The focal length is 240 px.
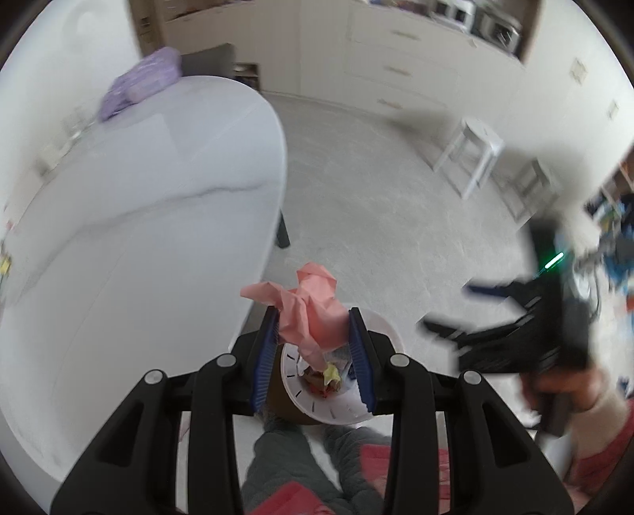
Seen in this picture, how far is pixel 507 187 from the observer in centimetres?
143.5

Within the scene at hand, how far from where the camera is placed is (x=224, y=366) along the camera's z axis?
71mm

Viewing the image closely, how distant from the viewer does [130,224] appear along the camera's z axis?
0.310 m

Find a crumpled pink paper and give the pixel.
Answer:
[307, 307]

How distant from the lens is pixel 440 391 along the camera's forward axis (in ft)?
0.210

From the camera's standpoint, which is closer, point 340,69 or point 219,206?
point 219,206

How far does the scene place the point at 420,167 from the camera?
143.9 centimetres

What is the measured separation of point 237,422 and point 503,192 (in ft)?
7.224

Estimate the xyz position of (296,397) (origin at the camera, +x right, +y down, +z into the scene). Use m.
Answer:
(-0.032, 0.272, 0.420)

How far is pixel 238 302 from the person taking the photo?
0.866 feet

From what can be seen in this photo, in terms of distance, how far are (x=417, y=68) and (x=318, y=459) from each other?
2.240m

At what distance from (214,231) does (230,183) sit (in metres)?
0.088

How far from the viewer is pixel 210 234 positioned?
30.2 cm

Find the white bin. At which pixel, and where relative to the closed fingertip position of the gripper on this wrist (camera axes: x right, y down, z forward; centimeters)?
(340,412), offset (6.1, 30.1, 32.2)

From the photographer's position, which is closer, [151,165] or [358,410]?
[151,165]

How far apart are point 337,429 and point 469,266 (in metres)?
1.027

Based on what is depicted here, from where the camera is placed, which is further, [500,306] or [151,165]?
[500,306]

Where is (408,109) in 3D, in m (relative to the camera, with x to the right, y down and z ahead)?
(0.722, -1.120, 1.487)

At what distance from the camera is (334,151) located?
1.463 metres
